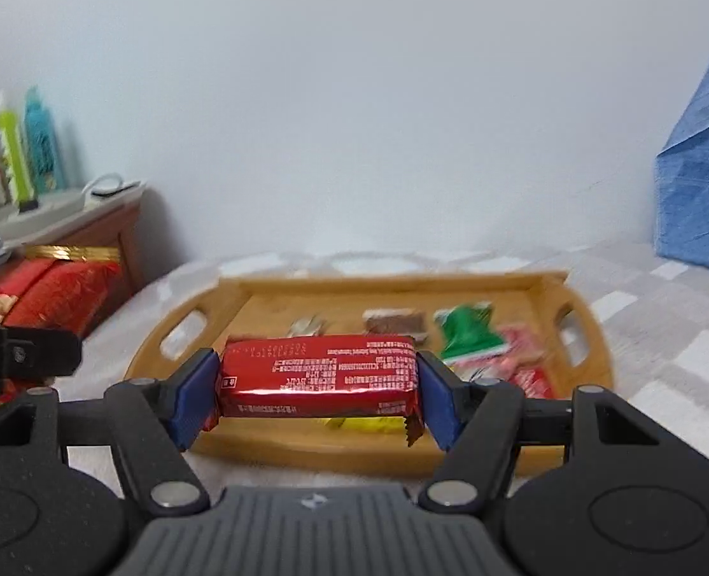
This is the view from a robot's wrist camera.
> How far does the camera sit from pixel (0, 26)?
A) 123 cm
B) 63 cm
B
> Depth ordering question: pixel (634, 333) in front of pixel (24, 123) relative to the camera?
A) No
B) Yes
B
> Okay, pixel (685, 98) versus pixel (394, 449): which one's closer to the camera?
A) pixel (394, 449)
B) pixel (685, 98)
A
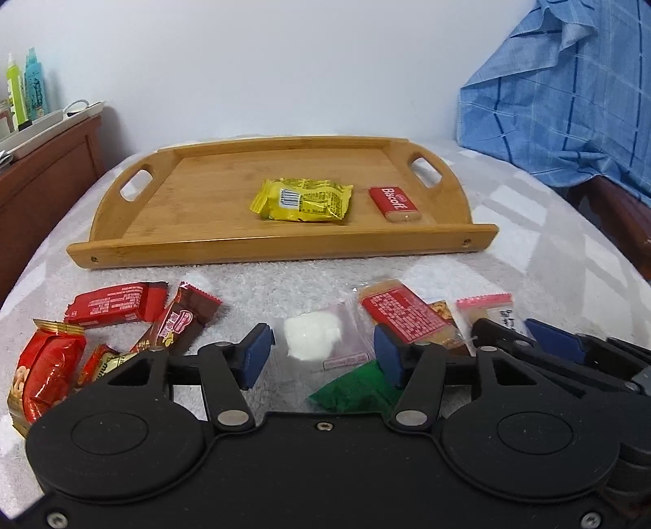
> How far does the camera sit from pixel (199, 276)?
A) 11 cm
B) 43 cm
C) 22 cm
C
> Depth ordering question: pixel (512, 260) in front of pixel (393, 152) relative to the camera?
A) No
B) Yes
B
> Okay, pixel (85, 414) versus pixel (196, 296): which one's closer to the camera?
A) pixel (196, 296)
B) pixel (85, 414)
B
